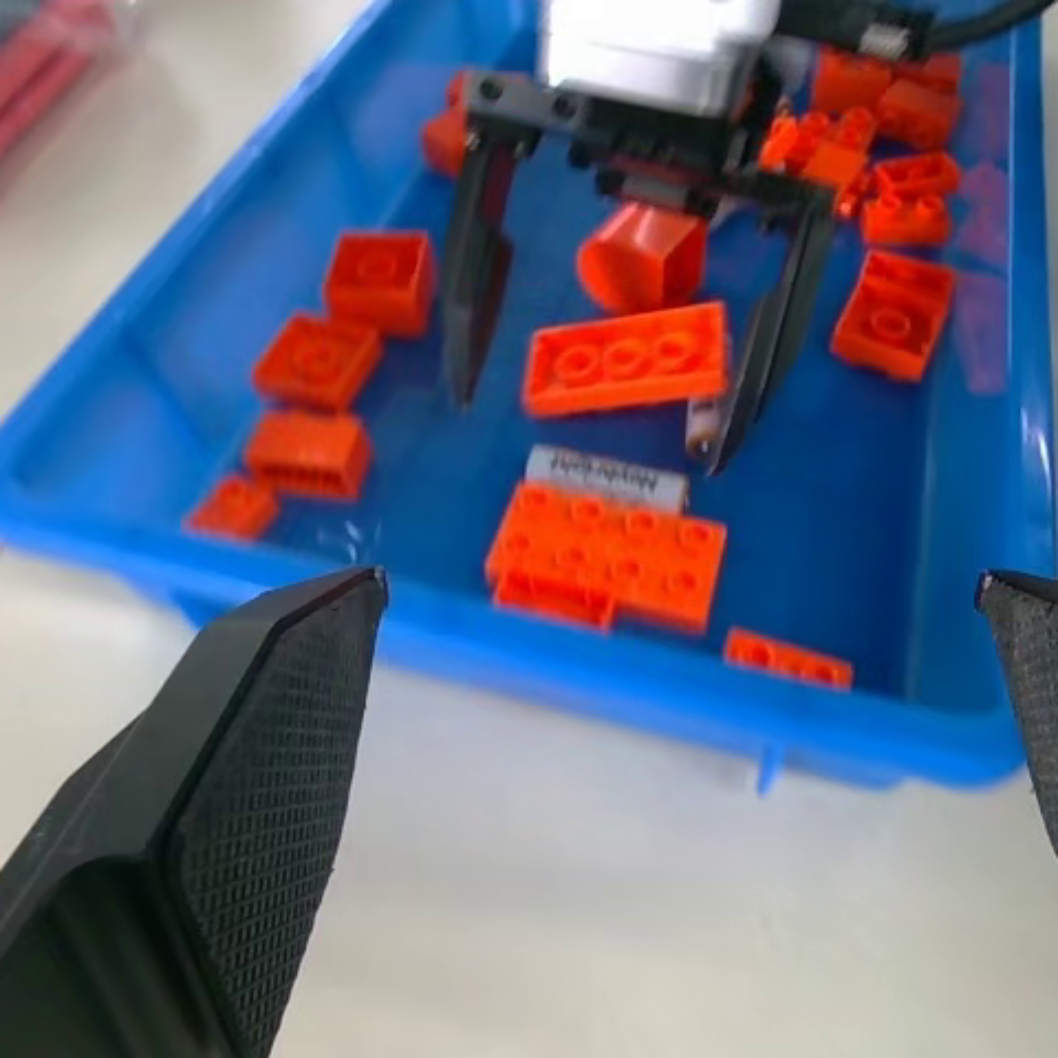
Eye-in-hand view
- What's the range from the camera to the orange brick near (655, 358)?
Options: 9.1 cm | 42.5 cm | 15.3 cm | 25.5 cm
- 25.5 cm
- In the real world, how long is the orange brick near (655, 358)?
Options: 2.3 cm | 3.7 cm | 5.9 cm
- 5.9 cm
